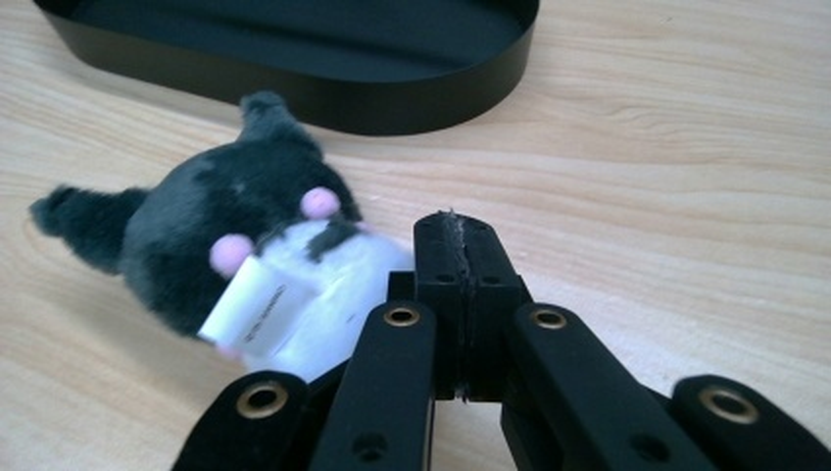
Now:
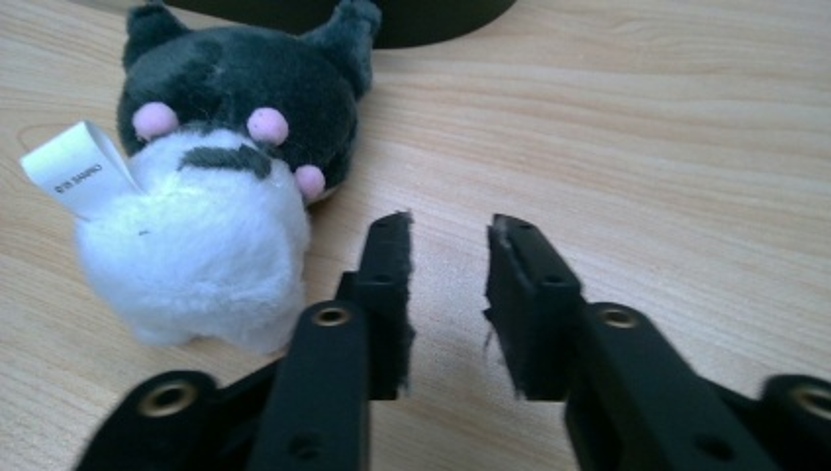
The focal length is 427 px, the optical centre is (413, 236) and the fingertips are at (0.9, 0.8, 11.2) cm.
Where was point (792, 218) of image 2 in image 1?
[801, 322]
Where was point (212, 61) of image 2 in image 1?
[227, 184]
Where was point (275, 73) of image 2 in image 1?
[282, 166]
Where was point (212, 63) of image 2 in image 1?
[229, 185]
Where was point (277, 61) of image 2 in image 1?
[272, 157]
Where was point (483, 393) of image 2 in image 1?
out of view
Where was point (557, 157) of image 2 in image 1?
[558, 254]
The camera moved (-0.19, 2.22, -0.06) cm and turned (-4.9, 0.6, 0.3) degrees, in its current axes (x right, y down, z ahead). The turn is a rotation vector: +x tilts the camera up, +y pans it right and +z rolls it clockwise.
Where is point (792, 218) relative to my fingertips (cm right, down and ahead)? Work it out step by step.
Same point in image 1: (801, 322)
Lens distortion: small
Without the rotation = (801, 322) rotated by (4.9, -0.6, -0.3) degrees = (788, 282)
Shift in y = 282 - 218 = 64 px
Pixels from centre = 282 - 236 = 46 px
Depth = (focal length * move down - pixels from centre * move ahead) / shift = (427 * 2.22 - 46 * (-0.06)) / 64 = (947.94 - (-2.76)) / 64 = 950.7 / 64 = 14.9 cm
Right of the camera ≈ 13.4 cm
Down from the camera ≈ -0.6 cm
Offset = (right, down, depth) - fingertips = (13.4, -0.6, 14.9) - (0.9, 0.8, 11.2) = (12.5, -1.4, 3.7) cm
Between the fingers? no
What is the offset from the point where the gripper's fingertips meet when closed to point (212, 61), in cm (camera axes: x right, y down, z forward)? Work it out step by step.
Same point in image 1: (227, 184)
Lens distortion: small
Without the rotation = (227, 184) rotated by (4.9, -0.6, -0.3) degrees = (219, 147)
Shift in y = 147 - 61 = 86 px
Pixels from centre = 147 - 236 = -89 px
Depth = (focal length * move down - pixels from centre * move ahead) / shift = (427 * 2.22 - (-89) * (-0.06)) / 86 = (947.94 - 5.34) / 86 = 942.6 / 86 = 11.0 cm
Right of the camera = (x - centre x) * depth / focal length = (212 - 413) * 11.0 / 427 = -5.2 cm
Down from the camera = (y - centre y) * depth / focal length = (61 - 236) * 11.0 / 427 = -4.5 cm
Offset = (right, down, depth) - fingertips = (-5.2, -4.5, 11.0) - (0.9, 0.8, 11.2) = (-6.1, -5.3, -0.2) cm
Between the fingers? no
